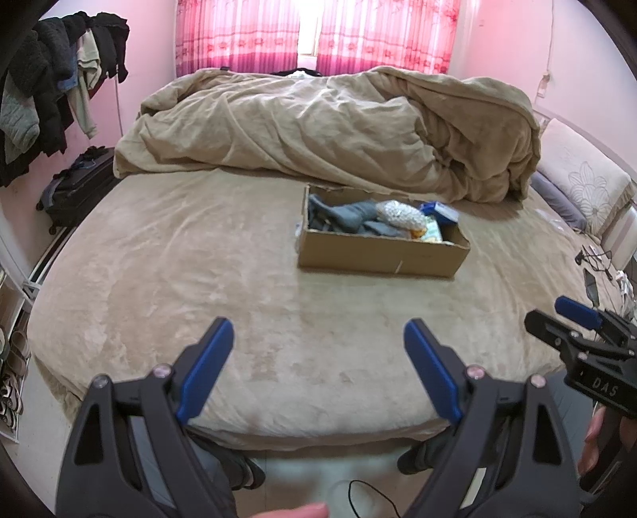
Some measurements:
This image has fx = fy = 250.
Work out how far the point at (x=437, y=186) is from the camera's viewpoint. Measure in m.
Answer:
0.544
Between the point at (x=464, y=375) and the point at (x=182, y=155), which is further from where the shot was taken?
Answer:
point at (x=182, y=155)
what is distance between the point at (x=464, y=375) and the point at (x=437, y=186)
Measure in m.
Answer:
0.580
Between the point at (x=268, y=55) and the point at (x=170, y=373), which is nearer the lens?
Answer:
point at (x=170, y=373)
